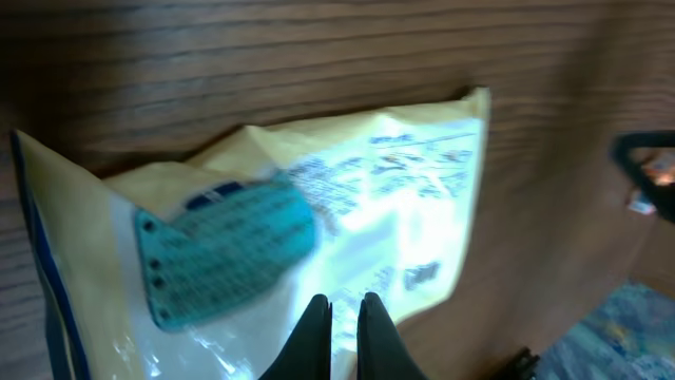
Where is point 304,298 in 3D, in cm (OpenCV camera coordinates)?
(-1.4, 4.4, 14.1)

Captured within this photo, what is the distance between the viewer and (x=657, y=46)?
330 millimetres

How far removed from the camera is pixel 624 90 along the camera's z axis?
1.076 ft

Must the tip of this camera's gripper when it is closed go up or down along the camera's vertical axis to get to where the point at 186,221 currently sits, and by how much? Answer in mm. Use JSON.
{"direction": "up", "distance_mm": 24}

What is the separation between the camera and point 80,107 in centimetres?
10.2

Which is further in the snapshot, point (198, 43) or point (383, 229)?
point (383, 229)

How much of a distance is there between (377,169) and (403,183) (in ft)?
0.062

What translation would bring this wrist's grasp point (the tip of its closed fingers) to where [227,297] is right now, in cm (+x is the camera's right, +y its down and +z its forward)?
(-3.6, 0.2, 1.9)

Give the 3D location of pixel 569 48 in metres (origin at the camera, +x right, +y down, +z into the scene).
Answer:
(0.165, -0.102, 0.243)

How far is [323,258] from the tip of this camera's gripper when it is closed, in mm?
55

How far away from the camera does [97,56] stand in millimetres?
100

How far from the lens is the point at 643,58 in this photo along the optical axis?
323 mm

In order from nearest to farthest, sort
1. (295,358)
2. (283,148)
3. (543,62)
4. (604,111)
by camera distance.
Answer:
(295,358) → (283,148) → (543,62) → (604,111)

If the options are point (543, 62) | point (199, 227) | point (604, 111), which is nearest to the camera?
point (199, 227)

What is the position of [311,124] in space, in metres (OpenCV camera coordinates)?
(-0.011, -0.028, 0.142)

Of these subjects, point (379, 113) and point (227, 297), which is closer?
point (227, 297)

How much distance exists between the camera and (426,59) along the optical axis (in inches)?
6.77

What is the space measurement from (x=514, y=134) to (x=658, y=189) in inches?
3.65

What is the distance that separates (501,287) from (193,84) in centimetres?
33.8

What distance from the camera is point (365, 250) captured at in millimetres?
164

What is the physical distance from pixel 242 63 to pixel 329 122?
4.1cm

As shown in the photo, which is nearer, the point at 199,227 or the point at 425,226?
the point at 199,227

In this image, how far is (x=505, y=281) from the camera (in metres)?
0.344

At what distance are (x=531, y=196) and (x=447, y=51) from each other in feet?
0.608

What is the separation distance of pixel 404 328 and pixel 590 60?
0.256 meters

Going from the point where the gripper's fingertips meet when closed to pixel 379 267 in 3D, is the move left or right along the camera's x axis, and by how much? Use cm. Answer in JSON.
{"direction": "right", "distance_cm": 2.1}

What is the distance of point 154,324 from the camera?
104 mm
